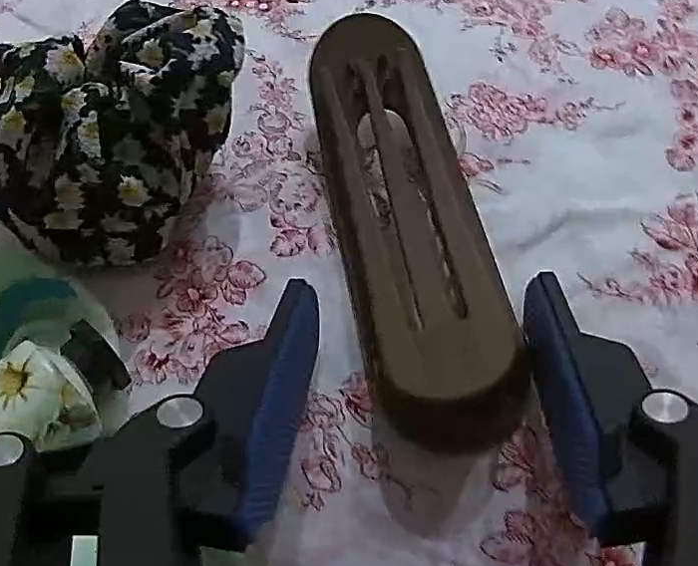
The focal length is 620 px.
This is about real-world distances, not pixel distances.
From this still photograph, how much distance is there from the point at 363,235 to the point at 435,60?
0.07 metres

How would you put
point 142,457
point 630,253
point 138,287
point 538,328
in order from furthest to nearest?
point 138,287
point 630,253
point 538,328
point 142,457

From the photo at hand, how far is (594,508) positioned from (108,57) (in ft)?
0.43

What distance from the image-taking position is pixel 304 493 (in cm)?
12.2

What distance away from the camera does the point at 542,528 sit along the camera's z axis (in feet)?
0.36

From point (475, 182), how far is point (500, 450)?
2.55 inches

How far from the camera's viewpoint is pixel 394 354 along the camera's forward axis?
11.3 cm

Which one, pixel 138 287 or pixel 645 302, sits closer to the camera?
pixel 645 302

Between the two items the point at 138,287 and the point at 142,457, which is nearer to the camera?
the point at 142,457

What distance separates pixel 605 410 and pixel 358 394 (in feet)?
0.20

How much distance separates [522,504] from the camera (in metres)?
0.11

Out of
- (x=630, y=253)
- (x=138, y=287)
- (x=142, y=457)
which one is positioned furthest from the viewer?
(x=138, y=287)

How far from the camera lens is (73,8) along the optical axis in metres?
0.22

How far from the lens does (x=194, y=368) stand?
0.455ft

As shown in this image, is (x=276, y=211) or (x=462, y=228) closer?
(x=462, y=228)

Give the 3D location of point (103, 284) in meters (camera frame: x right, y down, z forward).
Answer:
(-0.065, 0.003, 0.154)

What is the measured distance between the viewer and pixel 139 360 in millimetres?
143

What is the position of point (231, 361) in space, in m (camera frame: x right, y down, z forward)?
(-0.019, 0.013, 0.099)

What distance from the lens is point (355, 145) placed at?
13.9 centimetres

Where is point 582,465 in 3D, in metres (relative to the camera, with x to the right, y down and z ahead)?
(0.029, 0.025, 0.075)

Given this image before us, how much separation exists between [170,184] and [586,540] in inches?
4.57

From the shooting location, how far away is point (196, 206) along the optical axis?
0.16 metres
